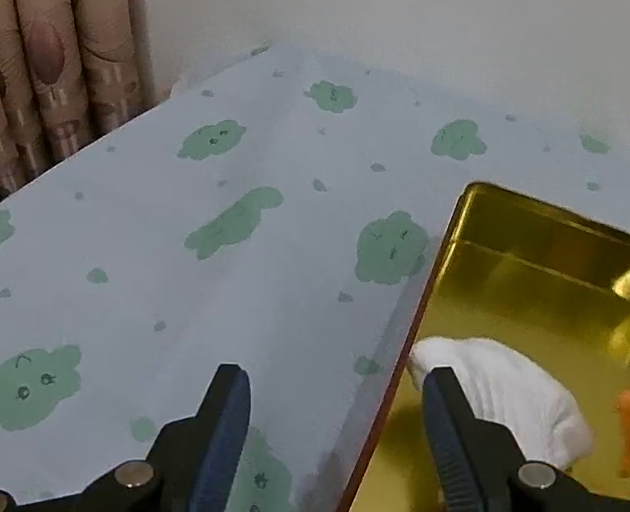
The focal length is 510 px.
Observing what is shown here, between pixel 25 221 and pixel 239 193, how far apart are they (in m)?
0.150

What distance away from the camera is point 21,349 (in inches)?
8.89

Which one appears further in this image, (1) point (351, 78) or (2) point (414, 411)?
(1) point (351, 78)

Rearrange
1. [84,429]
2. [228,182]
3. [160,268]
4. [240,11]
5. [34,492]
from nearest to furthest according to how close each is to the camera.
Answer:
[34,492] → [84,429] → [160,268] → [228,182] → [240,11]

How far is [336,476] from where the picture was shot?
19.8cm

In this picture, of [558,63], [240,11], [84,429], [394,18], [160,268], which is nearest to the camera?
[84,429]

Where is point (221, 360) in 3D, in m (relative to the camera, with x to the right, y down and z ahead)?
(-0.045, 0.050, 0.235)

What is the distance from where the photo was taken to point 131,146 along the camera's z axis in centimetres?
37.3

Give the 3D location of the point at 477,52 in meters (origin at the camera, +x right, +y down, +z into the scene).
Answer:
(0.158, -0.198, 0.446)

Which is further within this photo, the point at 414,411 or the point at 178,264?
the point at 178,264

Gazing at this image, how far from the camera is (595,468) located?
0.204 metres

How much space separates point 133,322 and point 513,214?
22.3 cm

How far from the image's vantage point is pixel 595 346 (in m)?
0.259

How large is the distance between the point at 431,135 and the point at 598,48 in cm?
18.5

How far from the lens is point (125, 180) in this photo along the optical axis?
13.39 inches

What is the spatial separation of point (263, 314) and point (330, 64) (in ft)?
1.114

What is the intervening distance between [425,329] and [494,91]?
1.004ft

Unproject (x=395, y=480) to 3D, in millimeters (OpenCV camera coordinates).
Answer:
(34, 96, 198)

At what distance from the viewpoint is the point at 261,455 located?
0.654ft

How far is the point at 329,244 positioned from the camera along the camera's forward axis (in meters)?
0.305

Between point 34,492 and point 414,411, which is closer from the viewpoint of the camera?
point 34,492

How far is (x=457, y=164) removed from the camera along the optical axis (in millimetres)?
385

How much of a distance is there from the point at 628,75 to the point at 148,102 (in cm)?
67.5
